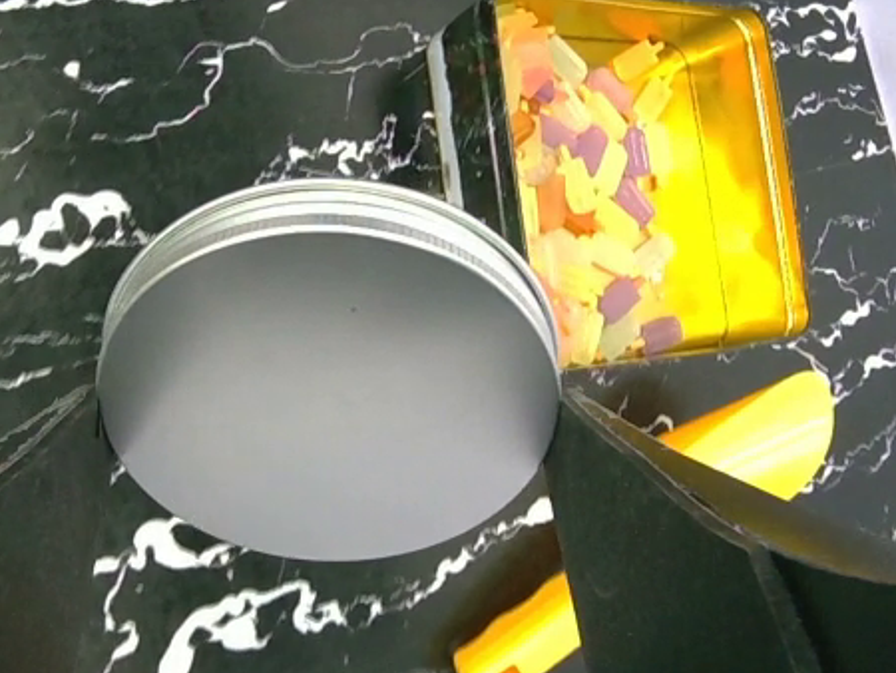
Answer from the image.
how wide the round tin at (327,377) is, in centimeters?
7.8
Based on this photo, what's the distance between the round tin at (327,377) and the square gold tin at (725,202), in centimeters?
36.0
